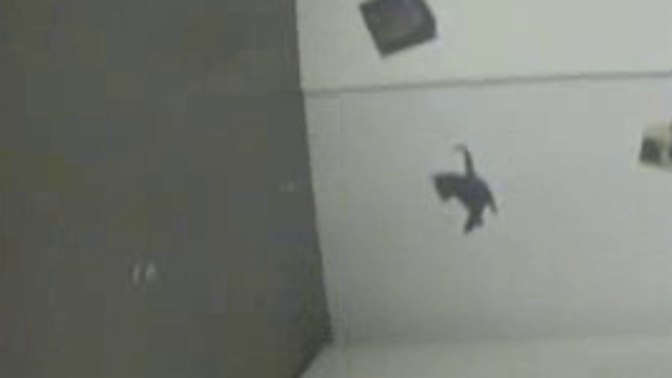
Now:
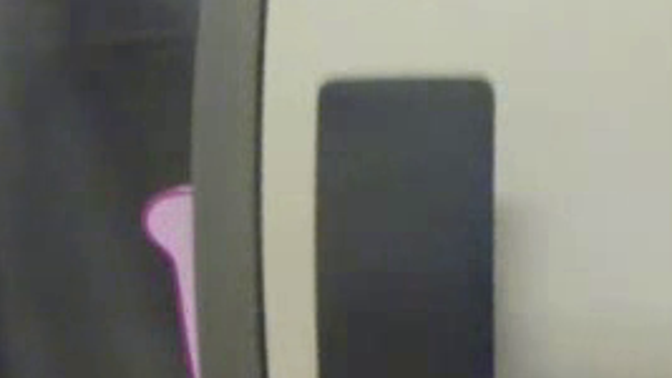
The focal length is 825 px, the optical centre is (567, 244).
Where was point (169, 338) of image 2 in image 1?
hidden
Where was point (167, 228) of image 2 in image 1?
hidden
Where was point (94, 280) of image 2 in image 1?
hidden
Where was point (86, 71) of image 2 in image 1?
out of view
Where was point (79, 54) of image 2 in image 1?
out of view
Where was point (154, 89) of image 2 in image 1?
out of view
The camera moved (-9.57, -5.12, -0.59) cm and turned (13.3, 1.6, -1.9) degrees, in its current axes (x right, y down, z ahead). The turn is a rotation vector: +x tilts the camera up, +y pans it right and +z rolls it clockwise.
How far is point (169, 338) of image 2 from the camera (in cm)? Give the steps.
Same point in image 1: hidden, so can't triangulate
Estimated depth ≈ 58.9 cm
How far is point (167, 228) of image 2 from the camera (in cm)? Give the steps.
Same point in image 1: hidden, so can't triangulate
Estimated depth ≈ 58.8 cm
